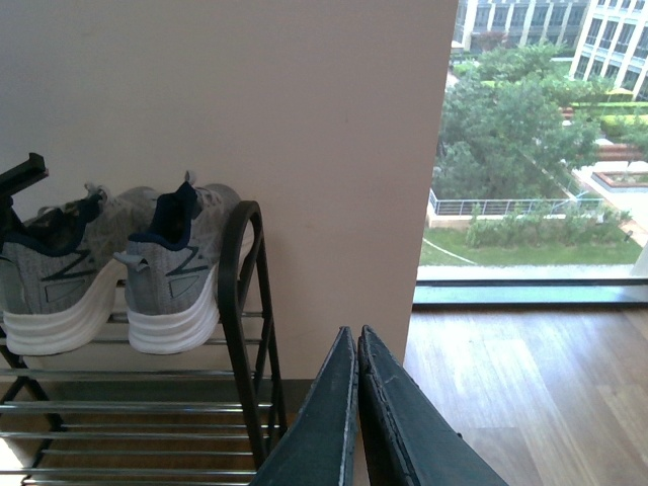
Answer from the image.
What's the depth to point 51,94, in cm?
49.7 centimeters.

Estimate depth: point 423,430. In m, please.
0.065 meters.

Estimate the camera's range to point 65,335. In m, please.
0.344 meters.

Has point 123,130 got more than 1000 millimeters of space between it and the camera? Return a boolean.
False

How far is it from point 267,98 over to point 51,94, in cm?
27.0 centimeters.

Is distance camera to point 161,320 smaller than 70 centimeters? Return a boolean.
True

